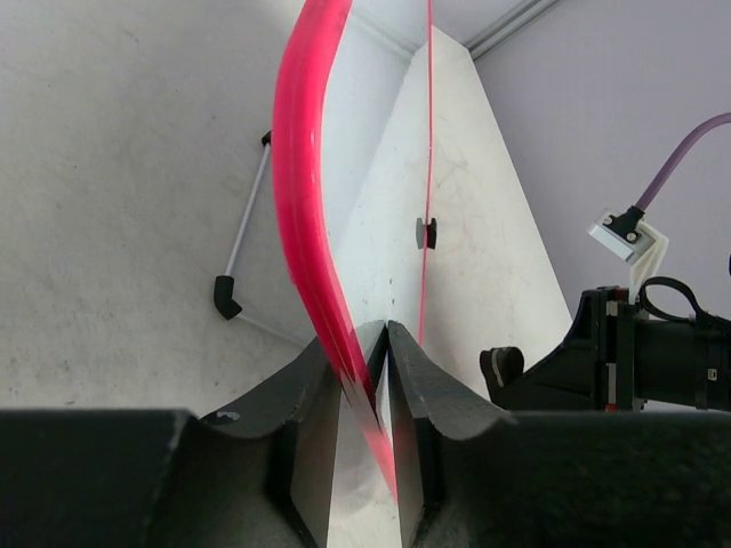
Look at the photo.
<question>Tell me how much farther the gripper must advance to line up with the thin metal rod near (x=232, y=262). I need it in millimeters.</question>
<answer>102 millimeters</answer>
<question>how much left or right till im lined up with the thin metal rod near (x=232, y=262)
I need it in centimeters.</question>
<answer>8 centimeters left</answer>
